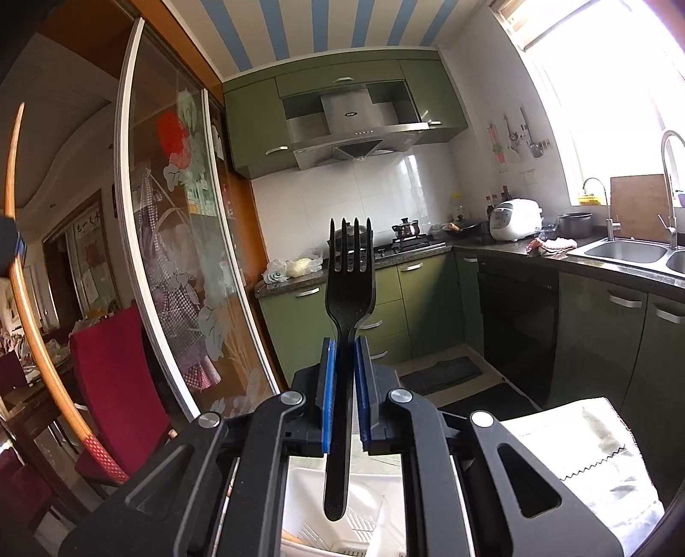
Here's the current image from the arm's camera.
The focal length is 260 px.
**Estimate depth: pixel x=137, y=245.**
Maybe 57 cm.

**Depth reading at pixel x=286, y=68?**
I'd estimate 142 cm.

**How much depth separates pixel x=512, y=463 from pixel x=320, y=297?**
Approximately 153 cm.

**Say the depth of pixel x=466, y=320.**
Maybe 161 cm.

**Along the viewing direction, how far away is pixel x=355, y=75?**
Its depth is about 147 cm.

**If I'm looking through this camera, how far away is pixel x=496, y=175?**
The depth is 155 cm.

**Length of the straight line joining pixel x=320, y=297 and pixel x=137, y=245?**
Around 112 cm.

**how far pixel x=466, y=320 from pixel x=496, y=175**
Around 107 cm, point to point.

